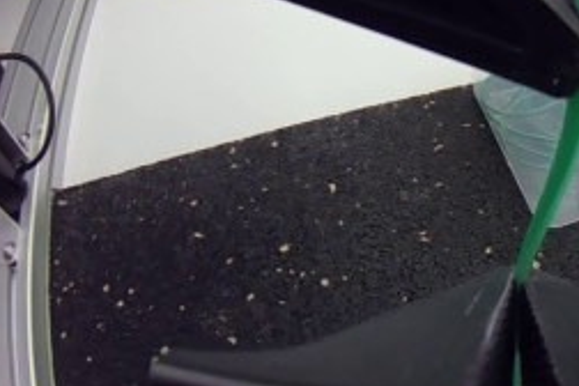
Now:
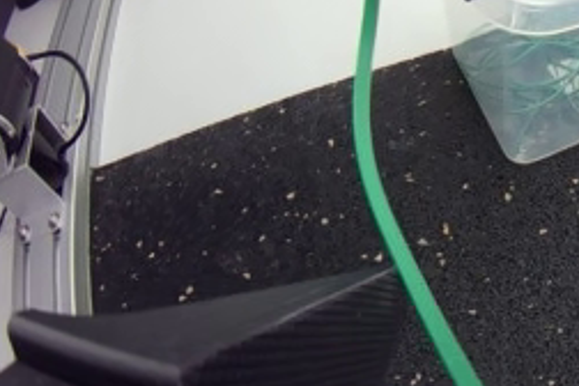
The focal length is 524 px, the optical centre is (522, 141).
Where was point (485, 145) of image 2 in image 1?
[510, 203]
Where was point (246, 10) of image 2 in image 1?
[237, 19]
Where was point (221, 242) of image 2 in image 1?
[202, 296]
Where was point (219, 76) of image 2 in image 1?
[203, 95]
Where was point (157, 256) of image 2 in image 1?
[126, 305]
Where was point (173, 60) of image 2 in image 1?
[152, 70]
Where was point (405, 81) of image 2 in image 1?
[419, 120]
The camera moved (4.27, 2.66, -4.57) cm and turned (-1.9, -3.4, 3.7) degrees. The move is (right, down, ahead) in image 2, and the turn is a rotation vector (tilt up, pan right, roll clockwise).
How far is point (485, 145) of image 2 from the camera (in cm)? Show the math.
Match in image 1: (510, 203)
Lens distortion: small
Corrected for the turn = (510, 203) rotated by (1.9, 3.4, -3.7) degrees = (545, 185)
Parallax in x = 545 − 485 = 60 px
Pixels from centre = 545 − 522 = 23 px
Depth = (focal length × move right − pixels from centre × move ahead) ÷ parallax = (524 × 4.27 − 23 × (-4.57)) ÷ 60 = (2237.48 − (-105.11)) ÷ 60 = 2342.59 ÷ 60 = 39.0 cm
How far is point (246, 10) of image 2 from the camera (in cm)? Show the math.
Match in image 1: (237, 19)
Lens distortion: too large to triangulate
Depth by eye ≈ 48.3 cm
